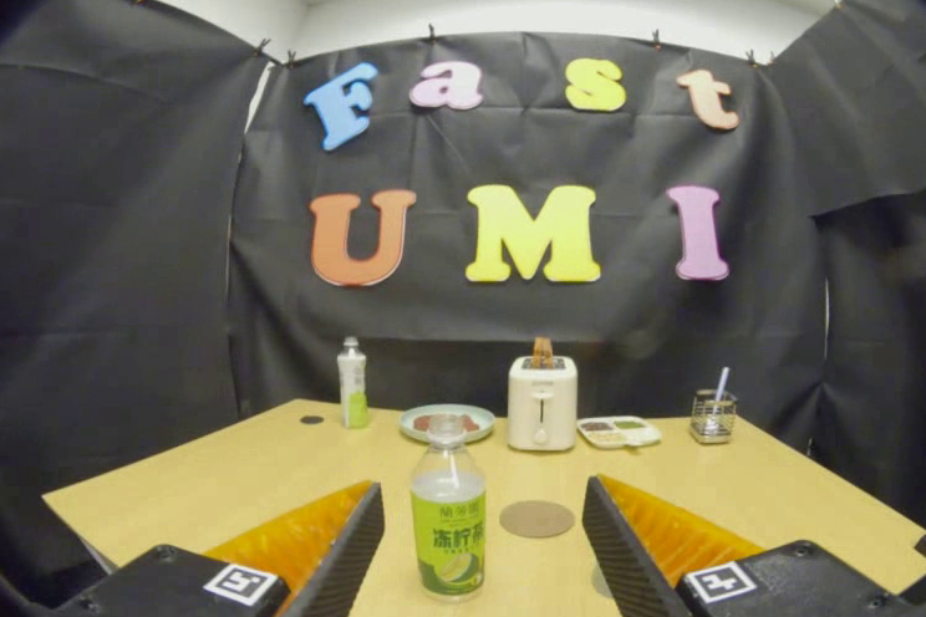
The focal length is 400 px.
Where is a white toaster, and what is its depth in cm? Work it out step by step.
Location: (542, 402)
Opposite edges: (509, 403), (576, 403)
Span in pixels = 576 − 509 = 67 px
Actual span ≈ 11.6 cm
Distance from the camera = focal length × actual span ÷ span in pixels = 400 × 11.6 ÷ 67 = 69.3 cm
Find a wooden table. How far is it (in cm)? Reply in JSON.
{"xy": [215, 479], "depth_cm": 44.3}
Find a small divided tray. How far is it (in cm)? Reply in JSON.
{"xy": [619, 432], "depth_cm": 72.0}
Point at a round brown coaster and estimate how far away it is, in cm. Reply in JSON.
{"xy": [537, 519], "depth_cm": 42.8}
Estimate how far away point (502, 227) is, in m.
1.008
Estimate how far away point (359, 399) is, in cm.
80.1
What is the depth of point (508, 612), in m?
0.253
